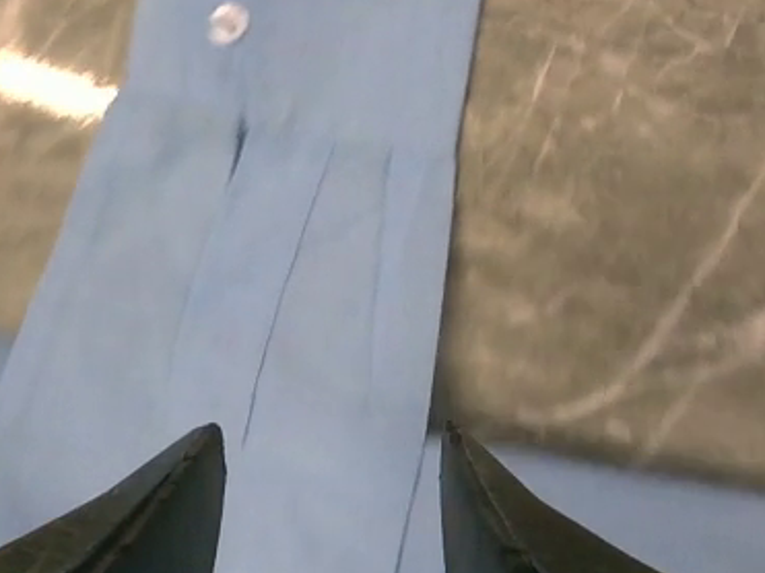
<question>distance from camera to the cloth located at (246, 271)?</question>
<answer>Around 27.0 centimeters.</answer>
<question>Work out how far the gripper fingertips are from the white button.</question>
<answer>Around 16.8 centimeters.</answer>
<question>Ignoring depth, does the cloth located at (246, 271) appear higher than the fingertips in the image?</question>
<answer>Yes.</answer>
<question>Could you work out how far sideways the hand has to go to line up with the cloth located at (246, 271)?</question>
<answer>Left 3.2 centimeters.</answer>
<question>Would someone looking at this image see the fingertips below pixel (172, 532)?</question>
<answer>No.</answer>
